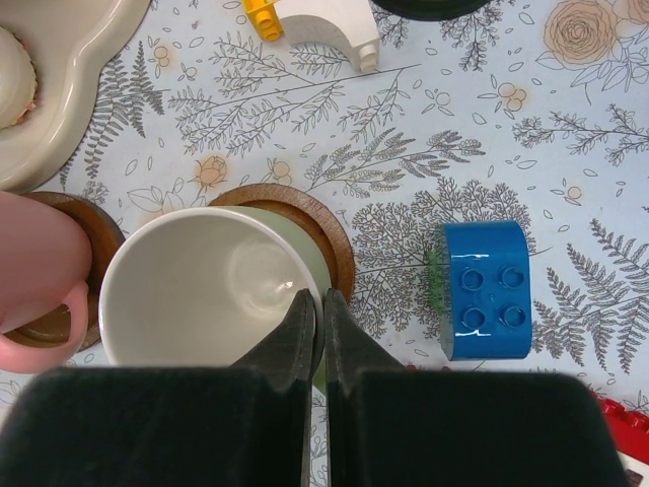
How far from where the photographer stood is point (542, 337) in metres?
0.236

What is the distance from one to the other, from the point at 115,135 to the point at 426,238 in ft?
0.694

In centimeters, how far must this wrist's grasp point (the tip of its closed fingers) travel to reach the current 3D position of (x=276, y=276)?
6.7

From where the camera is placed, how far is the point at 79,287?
0.776ft

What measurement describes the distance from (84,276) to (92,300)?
17 millimetres

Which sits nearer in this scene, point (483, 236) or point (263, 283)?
point (483, 236)

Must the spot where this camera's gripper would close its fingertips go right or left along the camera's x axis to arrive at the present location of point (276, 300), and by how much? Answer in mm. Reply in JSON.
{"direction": "left", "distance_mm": 25}

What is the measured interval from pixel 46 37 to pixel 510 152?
11.77 inches

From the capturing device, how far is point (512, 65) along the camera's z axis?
0.231 m

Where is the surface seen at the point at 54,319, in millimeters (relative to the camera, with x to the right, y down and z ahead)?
(-178, 47, 260)

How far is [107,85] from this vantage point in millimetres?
258

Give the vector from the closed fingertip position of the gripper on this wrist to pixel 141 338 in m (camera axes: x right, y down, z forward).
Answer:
(-0.071, 0.017, 0.007)

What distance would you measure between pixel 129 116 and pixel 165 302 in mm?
152

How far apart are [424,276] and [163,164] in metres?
0.180

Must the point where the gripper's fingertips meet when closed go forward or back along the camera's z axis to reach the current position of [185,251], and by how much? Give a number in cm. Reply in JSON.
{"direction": "forward", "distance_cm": 2.2}

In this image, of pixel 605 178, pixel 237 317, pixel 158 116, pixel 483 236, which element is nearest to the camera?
pixel 483 236

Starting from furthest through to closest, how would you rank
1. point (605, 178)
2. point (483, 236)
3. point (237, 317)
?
1. point (605, 178)
2. point (237, 317)
3. point (483, 236)

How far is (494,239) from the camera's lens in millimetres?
166

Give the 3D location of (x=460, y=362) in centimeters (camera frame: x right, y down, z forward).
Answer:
(8.3, 7.0, 24.2)

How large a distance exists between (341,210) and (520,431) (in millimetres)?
218

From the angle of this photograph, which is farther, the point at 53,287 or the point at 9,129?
the point at 9,129

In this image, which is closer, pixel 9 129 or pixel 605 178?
pixel 605 178

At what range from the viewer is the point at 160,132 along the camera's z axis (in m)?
0.256

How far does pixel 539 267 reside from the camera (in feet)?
0.769

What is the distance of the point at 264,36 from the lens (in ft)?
0.779

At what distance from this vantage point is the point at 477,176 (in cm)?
23.6

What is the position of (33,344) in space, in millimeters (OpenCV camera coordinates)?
(-193, 64, 261)
